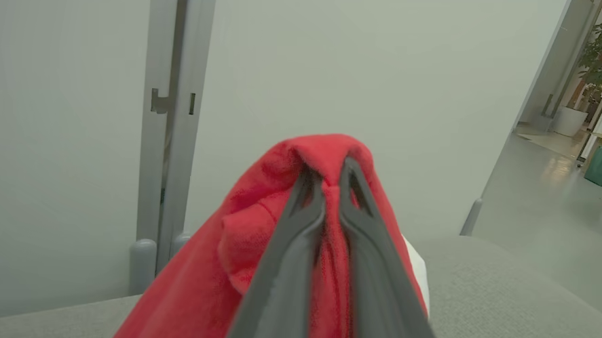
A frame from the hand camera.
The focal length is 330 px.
I'd like the distance from the camera to the spot at [7, 324]. No need to be exact. Say it as you would aloud. Eleven inches.
Which lies at a shorter distance from the camera: the spot at [327, 35] or the spot at [476, 59]? The spot at [327, 35].
Is the spot at [454, 118] further away from the camera than the spot at [135, 204]? Return a boolean. True
Find the depth of the spot at [281, 121]. No need to be exact. Say it as you would aloud. Twenty-four inches.
how far away is the spot at [18, 263] from the camera in this shot
No need to be exact. Say it as you would aloud. Nineteen inches.
Find the distance between the spot at [476, 59] and the spot at [135, 204]. No need to be exact. Say it as you would aloud. Thirty-two inches.
